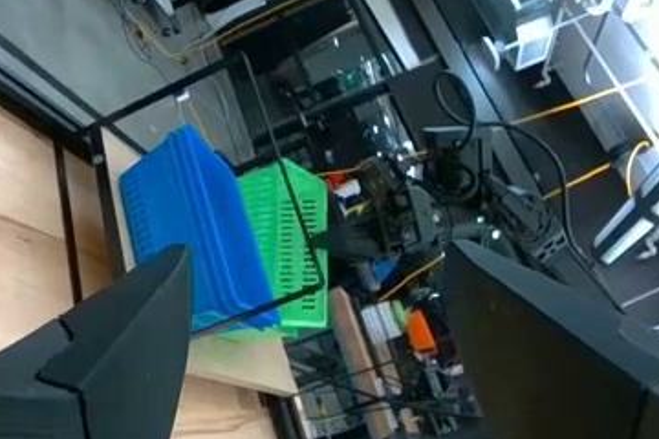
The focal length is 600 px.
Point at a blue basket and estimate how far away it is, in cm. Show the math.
Position in the image: (178, 187)
Opposite edges: (162, 142), (218, 320)
Apparent span = sqrt((218 - 162)^2 + (320 - 142)^2) = 187 px
Physical span: about 14.2 cm
Distance from the camera = focal length * physical span / apparent span = 600 * 14.2 / 187 = 45.6 cm
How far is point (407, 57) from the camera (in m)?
4.678
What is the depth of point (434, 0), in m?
4.743
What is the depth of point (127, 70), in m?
3.704
